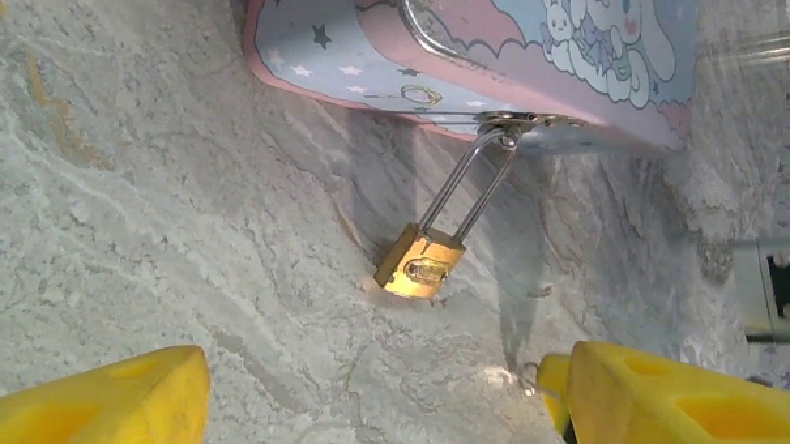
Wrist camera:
Q1. For this frame, decide whether the end effector is aligned with the brass padlock at pixel <414, 270> to within 30 millimeters.
(1) Yes
(2) No
A1. 2

Q2. How much reach is still needed along the approach axis to get level with the brass padlock at pixel <414, 270>?
(1) 184 millimeters
(2) 88 millimeters
(3) 42 millimeters
A2. 2

